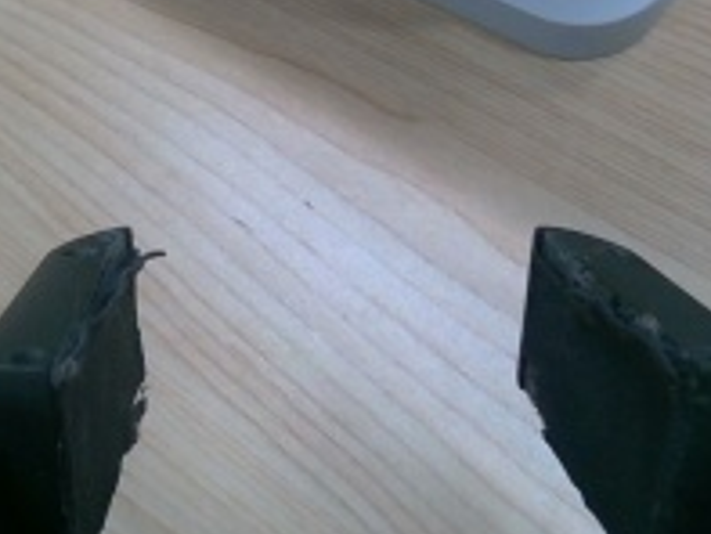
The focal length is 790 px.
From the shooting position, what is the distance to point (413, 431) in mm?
169

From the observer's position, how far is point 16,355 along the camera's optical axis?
6.8 cm

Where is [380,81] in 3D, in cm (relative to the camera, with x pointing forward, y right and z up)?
(20.6, 0.6, 4.9)

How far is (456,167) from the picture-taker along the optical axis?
19.3cm

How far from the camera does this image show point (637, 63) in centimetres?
19.9

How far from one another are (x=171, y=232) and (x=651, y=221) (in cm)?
11.3

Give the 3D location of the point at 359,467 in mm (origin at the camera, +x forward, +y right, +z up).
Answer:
(167, 0, -42)

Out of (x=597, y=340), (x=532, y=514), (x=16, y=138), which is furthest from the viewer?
(x=16, y=138)

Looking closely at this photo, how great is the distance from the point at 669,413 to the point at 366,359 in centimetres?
10.5

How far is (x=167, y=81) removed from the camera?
21.5cm

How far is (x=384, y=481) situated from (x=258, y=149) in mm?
89

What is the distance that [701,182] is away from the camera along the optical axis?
0.184 metres

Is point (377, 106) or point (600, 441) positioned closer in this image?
point (600, 441)

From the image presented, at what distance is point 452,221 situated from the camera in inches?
7.38

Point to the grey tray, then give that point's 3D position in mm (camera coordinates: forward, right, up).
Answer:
(590, 5), at (193, 56, 63)

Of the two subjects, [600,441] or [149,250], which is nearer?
[600,441]

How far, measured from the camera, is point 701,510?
7.7 cm

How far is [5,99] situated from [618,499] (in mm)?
201
